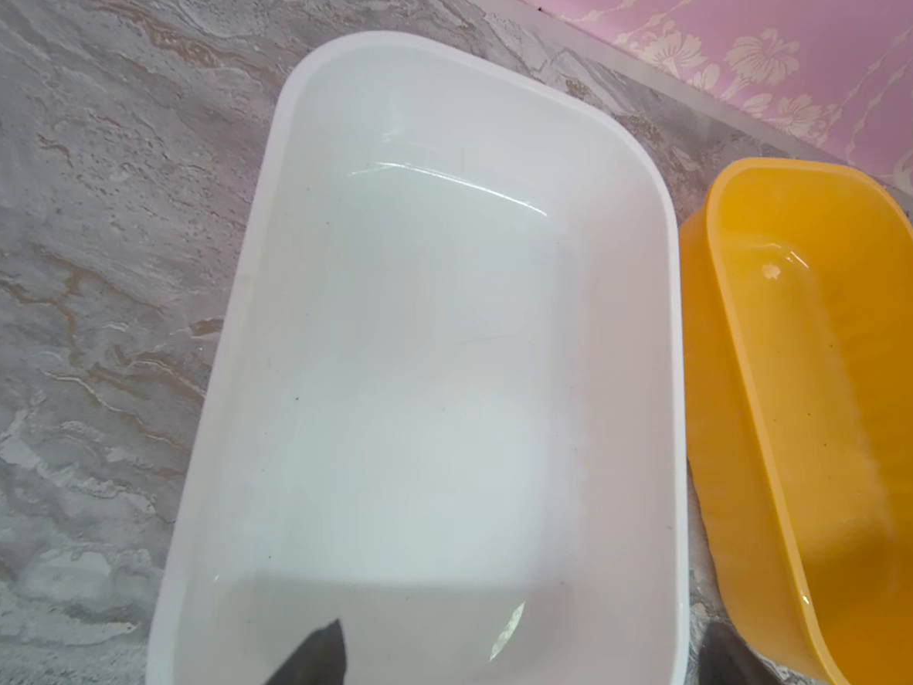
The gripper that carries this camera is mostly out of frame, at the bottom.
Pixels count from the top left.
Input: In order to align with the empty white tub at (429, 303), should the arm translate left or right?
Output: Left
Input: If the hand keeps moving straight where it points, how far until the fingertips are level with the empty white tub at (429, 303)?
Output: Roughly 167 mm
